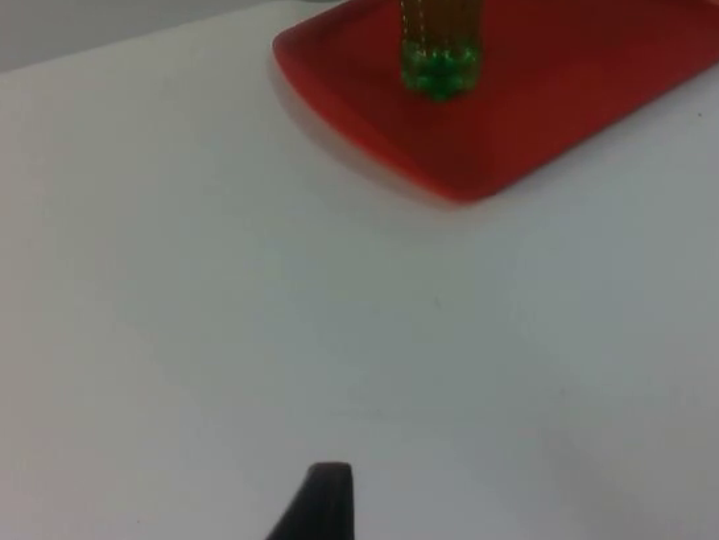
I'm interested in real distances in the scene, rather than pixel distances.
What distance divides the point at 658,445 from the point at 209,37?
51.3 cm

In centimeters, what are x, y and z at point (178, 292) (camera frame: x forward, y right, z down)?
(52.8, -11.7, 1.5)

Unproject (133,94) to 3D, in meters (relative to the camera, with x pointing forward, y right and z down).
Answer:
(0.678, -0.185, -0.144)

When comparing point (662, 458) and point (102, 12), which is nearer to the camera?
point (662, 458)

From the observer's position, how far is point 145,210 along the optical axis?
583 millimetres

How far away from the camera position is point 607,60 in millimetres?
655

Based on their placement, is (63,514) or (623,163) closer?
(63,514)

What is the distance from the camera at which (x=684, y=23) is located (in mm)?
679

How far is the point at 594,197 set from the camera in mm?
555

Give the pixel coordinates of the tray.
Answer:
(541, 110)

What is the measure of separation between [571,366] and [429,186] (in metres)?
0.164

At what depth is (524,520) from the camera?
40.4 cm

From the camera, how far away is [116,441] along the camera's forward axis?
0.456 m

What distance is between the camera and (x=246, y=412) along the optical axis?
461mm

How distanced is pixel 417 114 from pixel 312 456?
0.299 meters

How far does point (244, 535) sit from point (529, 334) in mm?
200

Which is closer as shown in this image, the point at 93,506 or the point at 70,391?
the point at 93,506

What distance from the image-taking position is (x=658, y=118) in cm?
60.5
